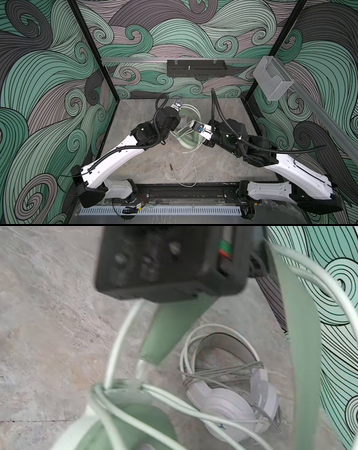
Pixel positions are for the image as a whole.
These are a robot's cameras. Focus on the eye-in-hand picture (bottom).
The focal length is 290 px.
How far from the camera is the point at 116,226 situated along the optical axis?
0.148 metres

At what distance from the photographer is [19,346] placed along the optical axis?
1.604ft

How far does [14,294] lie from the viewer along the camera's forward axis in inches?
20.60

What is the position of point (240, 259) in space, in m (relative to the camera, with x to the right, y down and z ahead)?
(0.027, -0.031, 0.124)

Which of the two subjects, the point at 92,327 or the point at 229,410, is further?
the point at 92,327

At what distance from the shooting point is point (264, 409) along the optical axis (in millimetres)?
485

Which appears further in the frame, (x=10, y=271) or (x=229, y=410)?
(x=10, y=271)

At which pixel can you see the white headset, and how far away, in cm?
(226, 402), 46.8 cm

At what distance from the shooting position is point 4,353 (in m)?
0.478

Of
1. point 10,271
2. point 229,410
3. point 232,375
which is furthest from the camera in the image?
point 232,375

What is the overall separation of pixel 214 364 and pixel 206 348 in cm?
3.7

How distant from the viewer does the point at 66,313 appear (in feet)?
1.768

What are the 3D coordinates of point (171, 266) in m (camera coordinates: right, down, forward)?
(-0.001, -0.027, 0.123)

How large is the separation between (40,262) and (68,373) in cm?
19.3

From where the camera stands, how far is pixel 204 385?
506 millimetres

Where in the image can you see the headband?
(301, 366)

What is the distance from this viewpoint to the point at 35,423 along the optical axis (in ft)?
1.469

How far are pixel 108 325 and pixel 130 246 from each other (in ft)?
1.406
